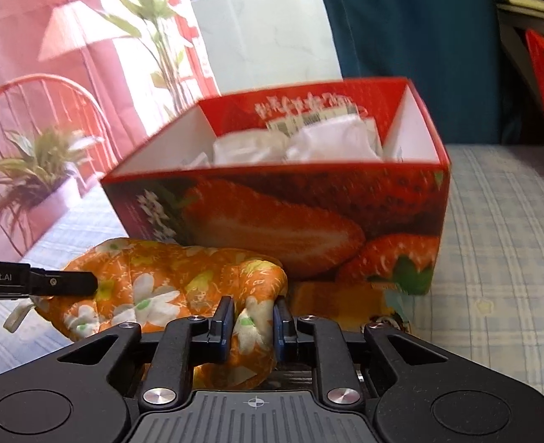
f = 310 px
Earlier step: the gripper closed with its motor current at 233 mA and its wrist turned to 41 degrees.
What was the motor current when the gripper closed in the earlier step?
The motor current was 233 mA.

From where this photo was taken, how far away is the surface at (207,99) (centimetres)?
42.9 cm

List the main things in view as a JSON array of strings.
["red patterned open box", "white crumpled material inside the box", "orange and white patterned item", "black gripper parts", "light surface with a grid of lines"]

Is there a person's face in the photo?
No, there isn't.

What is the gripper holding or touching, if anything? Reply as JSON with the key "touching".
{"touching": "a crumpled orange and white patterned item"}

